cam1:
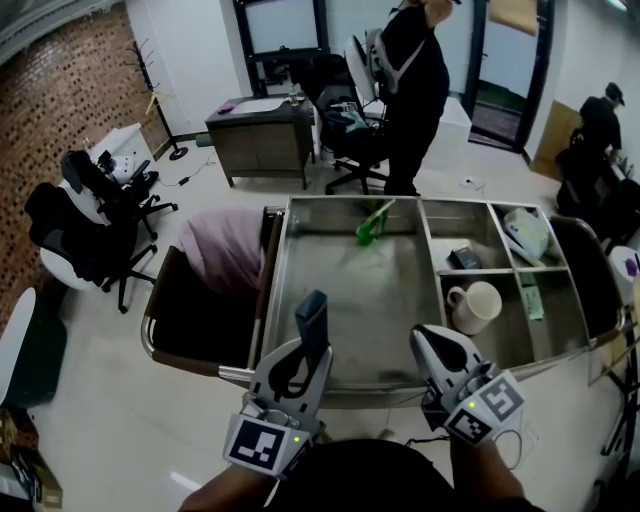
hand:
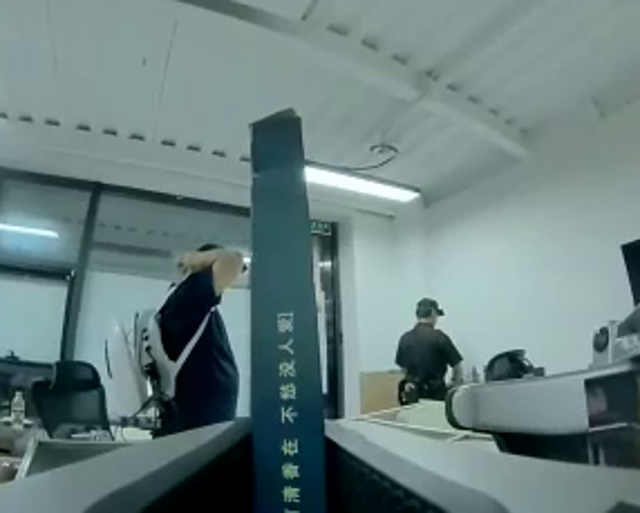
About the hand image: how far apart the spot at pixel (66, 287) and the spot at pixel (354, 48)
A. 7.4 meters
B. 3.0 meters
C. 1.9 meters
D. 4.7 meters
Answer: B
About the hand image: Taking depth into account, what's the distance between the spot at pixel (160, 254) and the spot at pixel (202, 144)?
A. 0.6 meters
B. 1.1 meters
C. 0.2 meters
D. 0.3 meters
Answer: B
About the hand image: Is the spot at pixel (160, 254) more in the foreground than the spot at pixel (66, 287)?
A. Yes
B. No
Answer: B
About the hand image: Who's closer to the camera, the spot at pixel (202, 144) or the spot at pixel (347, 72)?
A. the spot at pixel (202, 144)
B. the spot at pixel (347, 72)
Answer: B
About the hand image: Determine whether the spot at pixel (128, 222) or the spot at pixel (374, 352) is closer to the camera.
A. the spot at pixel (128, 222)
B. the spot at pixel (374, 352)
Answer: A
